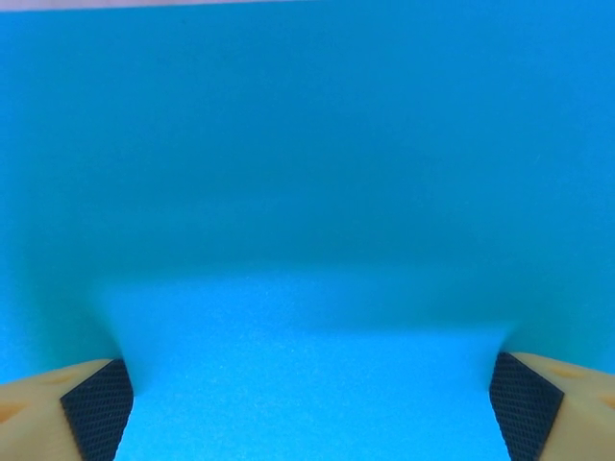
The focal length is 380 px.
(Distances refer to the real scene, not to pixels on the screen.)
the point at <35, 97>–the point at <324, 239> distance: 0.056 metres
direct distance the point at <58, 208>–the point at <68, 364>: 0.040 metres
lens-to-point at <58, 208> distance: 0.072 metres
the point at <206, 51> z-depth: 0.060 metres
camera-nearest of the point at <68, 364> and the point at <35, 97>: the point at <35, 97>
